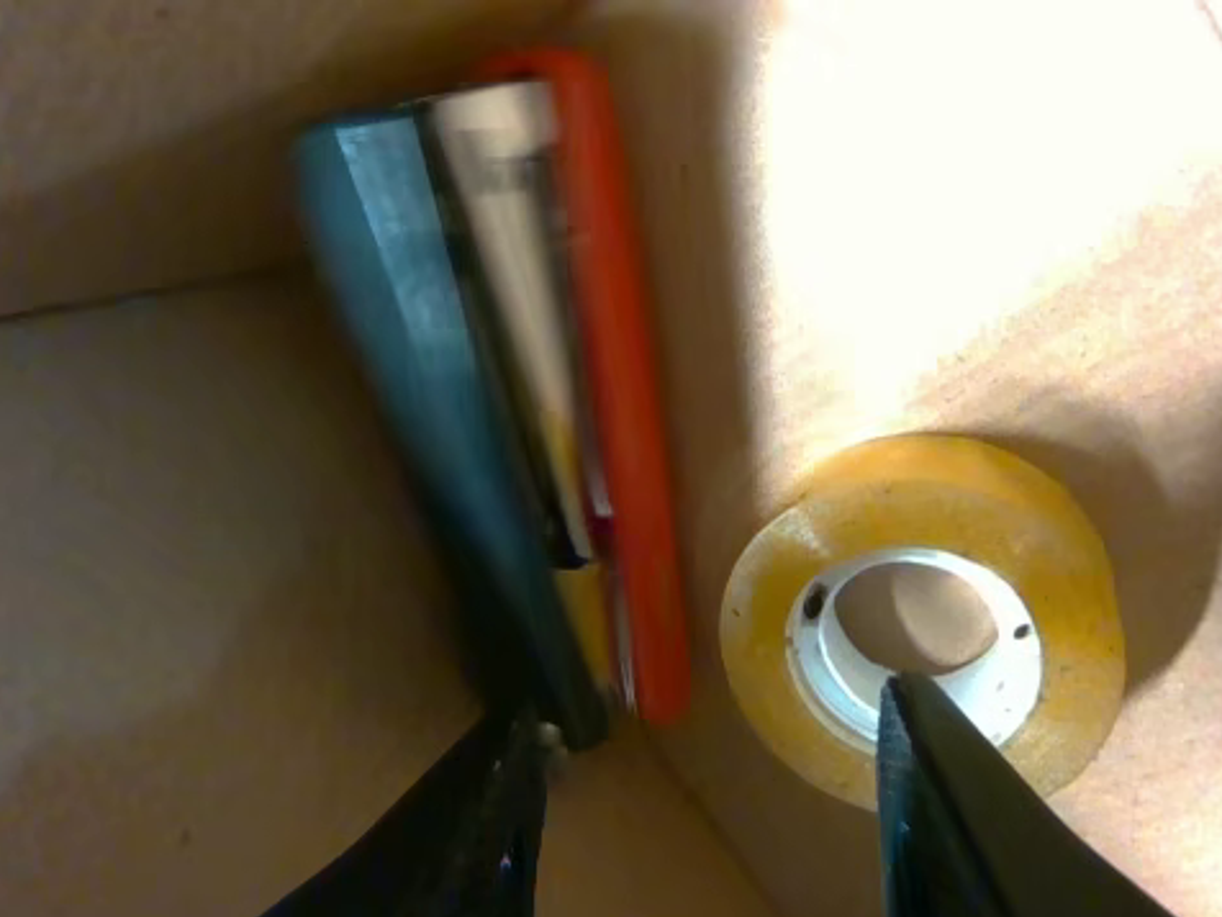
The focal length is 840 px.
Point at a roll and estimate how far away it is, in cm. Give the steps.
Location: (933, 538)
Endpoints: (723, 636), (1114, 602)
Apparent size = √((1114 − 723)² + (636 − 602)²) = 392 px
True size ≈ 5.5 cm
Distance = focal length × true size ÷ apparent size = 840 × 5.5 ÷ 392 = 11.8 cm
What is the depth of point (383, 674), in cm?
12.4
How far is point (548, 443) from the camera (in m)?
0.120
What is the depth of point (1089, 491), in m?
0.119
